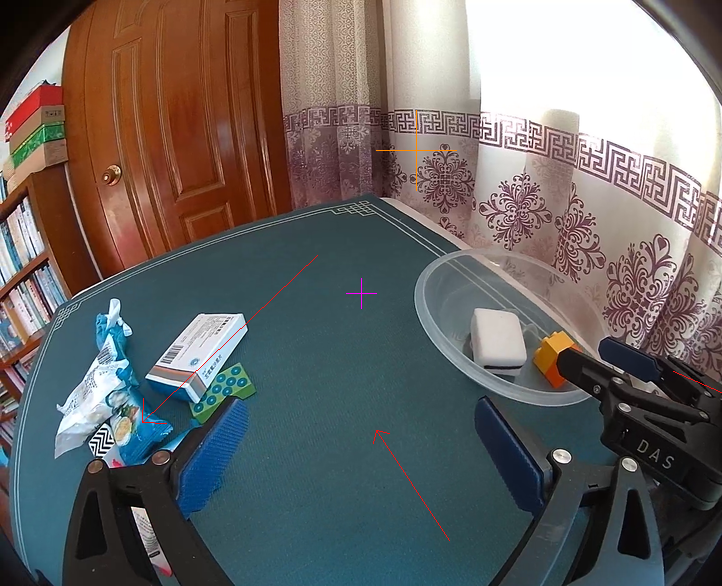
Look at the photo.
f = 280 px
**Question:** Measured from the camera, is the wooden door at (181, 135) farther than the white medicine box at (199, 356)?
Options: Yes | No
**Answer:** Yes

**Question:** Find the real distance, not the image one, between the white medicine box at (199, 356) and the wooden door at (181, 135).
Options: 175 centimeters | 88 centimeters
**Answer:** 88 centimeters

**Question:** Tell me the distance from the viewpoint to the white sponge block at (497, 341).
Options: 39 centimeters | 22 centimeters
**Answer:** 22 centimeters

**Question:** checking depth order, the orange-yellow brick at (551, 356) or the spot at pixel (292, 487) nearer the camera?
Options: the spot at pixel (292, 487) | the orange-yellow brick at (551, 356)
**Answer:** the spot at pixel (292, 487)

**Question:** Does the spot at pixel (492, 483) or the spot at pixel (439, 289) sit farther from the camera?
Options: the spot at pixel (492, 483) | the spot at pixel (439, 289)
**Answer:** the spot at pixel (439, 289)

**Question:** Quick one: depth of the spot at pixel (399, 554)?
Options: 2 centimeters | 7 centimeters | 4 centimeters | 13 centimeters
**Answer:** 13 centimeters

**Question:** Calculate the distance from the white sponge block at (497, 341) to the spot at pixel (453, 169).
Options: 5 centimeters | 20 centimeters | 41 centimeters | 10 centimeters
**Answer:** 41 centimeters

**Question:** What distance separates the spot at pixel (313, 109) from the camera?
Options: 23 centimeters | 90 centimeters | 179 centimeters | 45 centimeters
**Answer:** 45 centimeters

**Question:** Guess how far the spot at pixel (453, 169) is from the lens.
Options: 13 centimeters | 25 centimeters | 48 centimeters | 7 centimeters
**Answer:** 48 centimeters

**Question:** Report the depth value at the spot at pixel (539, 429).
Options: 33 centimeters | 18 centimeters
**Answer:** 18 centimeters

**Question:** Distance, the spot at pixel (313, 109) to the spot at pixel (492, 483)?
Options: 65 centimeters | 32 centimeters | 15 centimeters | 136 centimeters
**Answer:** 65 centimeters

